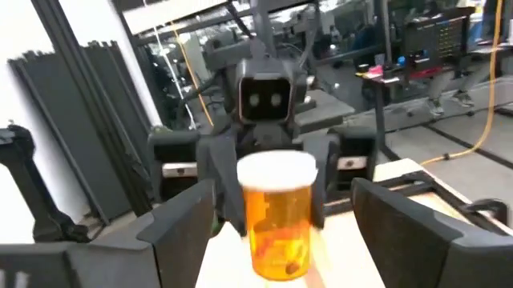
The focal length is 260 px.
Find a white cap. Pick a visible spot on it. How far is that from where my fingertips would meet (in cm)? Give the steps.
Where the fingertips would meet: at (286, 188), depth ≈ 10.9 cm
White cap: at (276, 170), depth ≈ 14.6 cm
Forward = object depth - fingertip depth = 14.6 - 10.9 = 3.7 cm
Right of the fingertips ≈ -0.2 cm
Down from the fingertips ≈ -0.3 cm
Straight-line distance = √(forward² + right² + down²) = √(3.7² + (-0.2)² + (-0.3)²) = 3.7 cm
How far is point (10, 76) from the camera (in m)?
2.325
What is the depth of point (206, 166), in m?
0.189
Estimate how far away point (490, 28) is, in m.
2.168
